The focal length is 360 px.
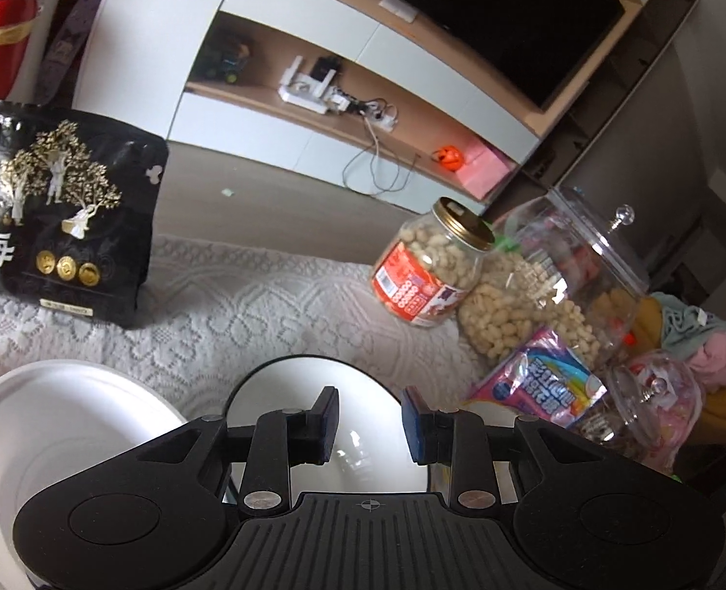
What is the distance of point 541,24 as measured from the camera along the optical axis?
1306 millimetres

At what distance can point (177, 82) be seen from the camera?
1.054 metres

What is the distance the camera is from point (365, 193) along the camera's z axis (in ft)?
5.745

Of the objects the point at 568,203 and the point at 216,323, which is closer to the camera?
the point at 216,323

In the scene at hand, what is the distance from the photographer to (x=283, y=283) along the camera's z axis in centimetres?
39.4

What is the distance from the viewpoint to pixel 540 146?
199.5 centimetres

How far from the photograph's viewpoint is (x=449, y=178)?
1927mm

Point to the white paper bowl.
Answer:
(61, 423)

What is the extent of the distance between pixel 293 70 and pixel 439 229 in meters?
1.464

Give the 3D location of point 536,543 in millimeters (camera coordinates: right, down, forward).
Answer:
(28, 40, 44)

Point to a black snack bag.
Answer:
(61,214)

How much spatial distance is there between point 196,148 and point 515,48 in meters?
1.593

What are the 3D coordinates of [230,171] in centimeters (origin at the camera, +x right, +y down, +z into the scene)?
(-52.2, -48.8, 130.4)

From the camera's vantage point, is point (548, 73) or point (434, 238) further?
point (548, 73)

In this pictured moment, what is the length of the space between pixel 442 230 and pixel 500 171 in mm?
1722

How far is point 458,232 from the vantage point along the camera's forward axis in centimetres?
40.5

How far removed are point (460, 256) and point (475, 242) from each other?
0.026 meters

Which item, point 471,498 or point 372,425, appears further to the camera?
point 372,425

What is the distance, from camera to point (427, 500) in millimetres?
59
